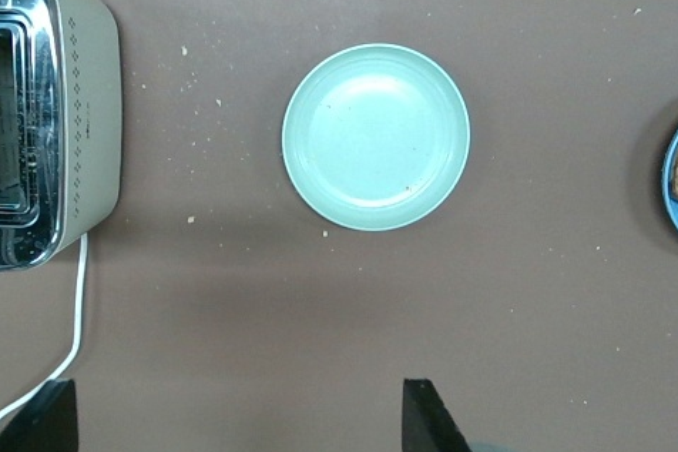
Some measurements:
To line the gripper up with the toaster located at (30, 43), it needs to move 18cm to the left.
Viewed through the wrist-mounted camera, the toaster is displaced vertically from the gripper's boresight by 14cm up.
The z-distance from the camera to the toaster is 42cm.
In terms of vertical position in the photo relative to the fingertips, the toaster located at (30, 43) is further up.
